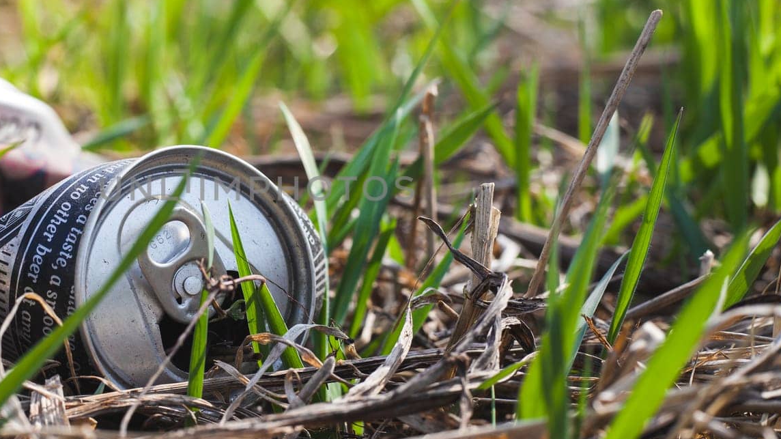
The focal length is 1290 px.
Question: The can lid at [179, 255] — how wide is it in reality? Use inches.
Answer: ~2.2 in

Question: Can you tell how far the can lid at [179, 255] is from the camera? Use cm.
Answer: ~29.4 cm

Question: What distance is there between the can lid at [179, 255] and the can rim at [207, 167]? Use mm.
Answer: ~22 mm

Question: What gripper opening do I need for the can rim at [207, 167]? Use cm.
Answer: ~5.3 cm

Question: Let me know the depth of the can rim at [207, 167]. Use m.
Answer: ~0.302 m

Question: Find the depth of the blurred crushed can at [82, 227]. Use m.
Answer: ~0.284 m

